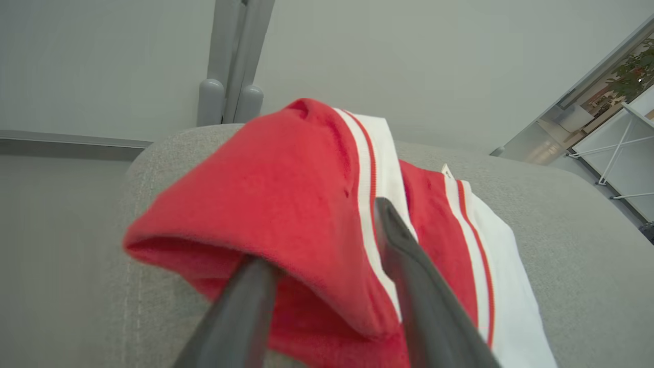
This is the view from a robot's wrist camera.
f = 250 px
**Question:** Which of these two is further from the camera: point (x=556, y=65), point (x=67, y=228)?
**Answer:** point (x=556, y=65)

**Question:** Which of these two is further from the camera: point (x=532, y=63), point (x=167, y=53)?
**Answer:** point (x=532, y=63)

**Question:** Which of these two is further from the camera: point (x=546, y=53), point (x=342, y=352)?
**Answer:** point (x=546, y=53)

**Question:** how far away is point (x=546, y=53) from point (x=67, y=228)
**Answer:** roughly 112.5 cm

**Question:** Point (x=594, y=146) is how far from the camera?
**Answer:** roughly 273.9 cm

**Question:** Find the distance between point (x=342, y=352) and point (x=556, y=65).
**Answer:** roughly 96.7 cm

